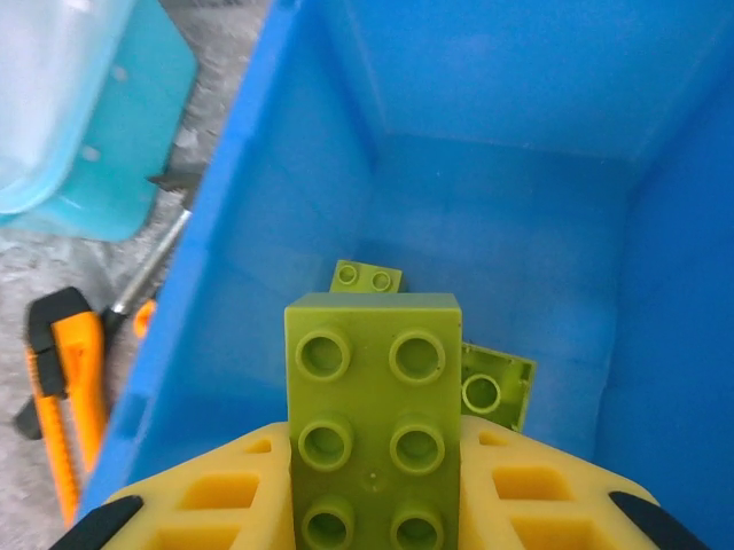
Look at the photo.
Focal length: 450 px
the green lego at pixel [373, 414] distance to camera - 0.077 meters
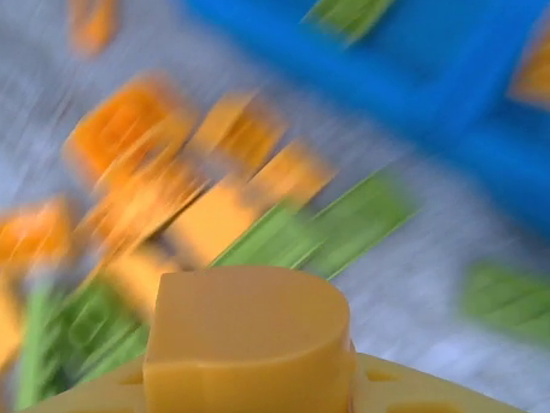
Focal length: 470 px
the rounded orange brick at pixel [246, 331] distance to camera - 0.067 meters
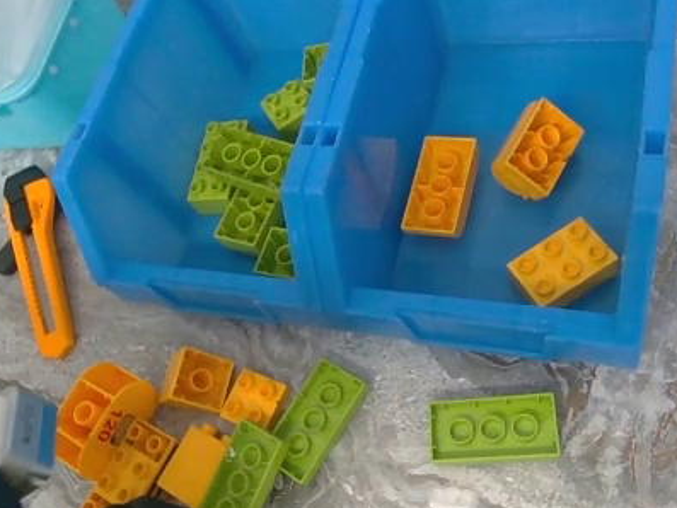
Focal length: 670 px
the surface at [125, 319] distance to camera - 0.452 meters
